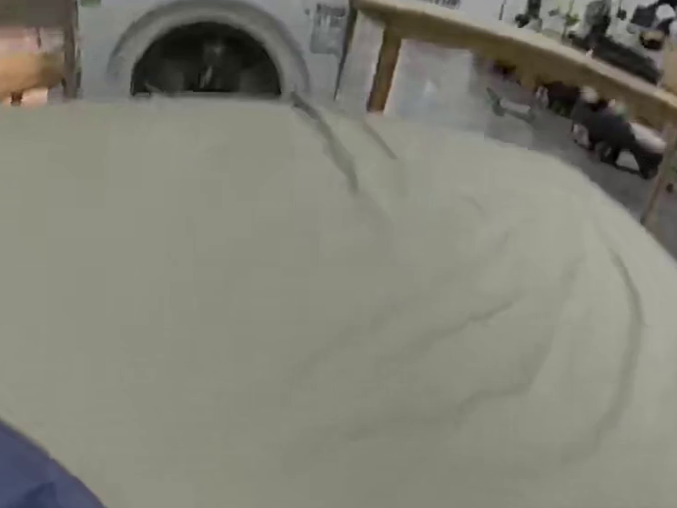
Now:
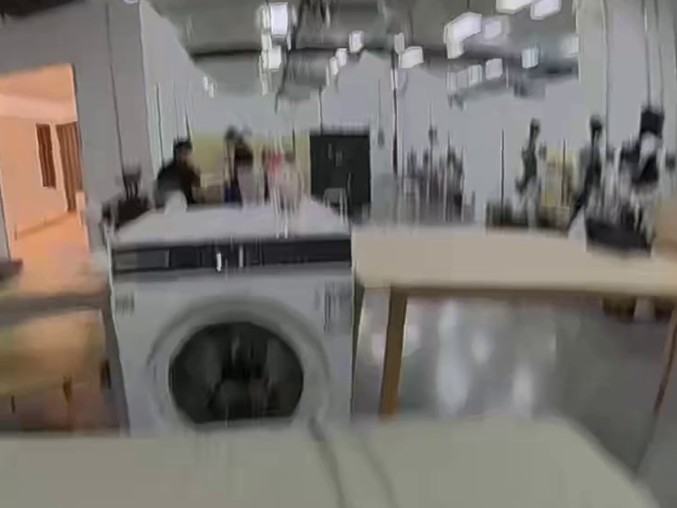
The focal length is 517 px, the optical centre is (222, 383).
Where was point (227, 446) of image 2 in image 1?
[199, 111]
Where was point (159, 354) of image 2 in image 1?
[124, 51]
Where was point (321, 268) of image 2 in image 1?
out of view
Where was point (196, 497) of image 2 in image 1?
[160, 133]
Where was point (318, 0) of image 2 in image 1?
out of view
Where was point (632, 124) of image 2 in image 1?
out of view
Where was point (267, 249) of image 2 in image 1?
out of view
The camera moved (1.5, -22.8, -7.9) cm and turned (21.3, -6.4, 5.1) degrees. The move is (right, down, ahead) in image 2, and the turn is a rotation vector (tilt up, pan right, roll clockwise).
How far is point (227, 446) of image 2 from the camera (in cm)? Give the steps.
Same point in image 1: (199, 111)
Lens distortion: too large to triangulate
Depth ≈ 84.9 cm
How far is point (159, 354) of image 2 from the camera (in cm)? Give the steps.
Same point in image 1: (124, 51)
Lens distortion: too large to triangulate
Depth ≈ 129.3 cm
